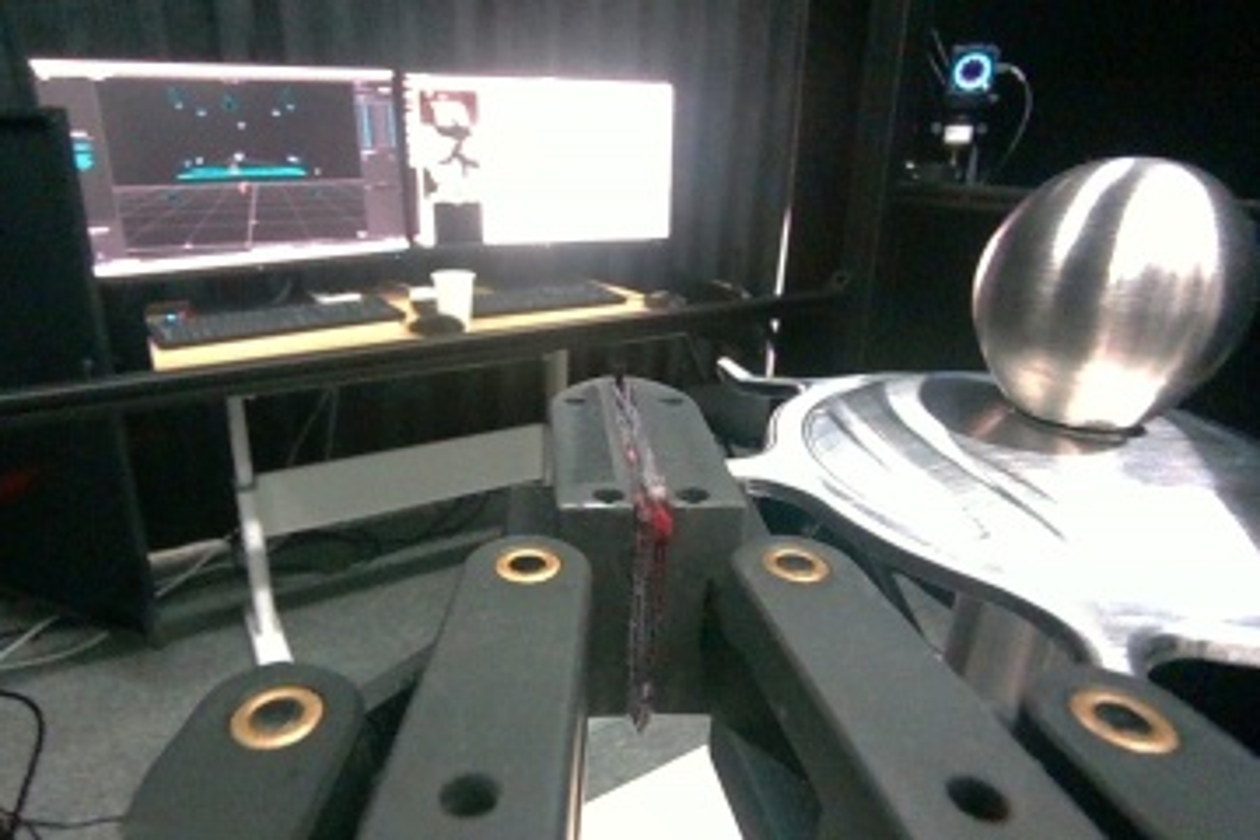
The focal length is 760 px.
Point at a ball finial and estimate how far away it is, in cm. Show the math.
Position in the image: (1118, 288)
Opposite edges: (1040, 190), (1192, 391)
Size in pixels = √((1192 − 1040)² + (391 − 190)²) = 252 px
Physical size ≈ 3.4 cm
Depth = focal length × physical size ÷ size in pixels = 760 × 3.4 ÷ 252 = 10.3 cm
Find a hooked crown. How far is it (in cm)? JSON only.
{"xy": [1027, 509], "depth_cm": 9.3}
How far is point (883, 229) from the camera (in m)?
1.420
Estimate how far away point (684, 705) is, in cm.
8.6
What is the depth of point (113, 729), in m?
1.479
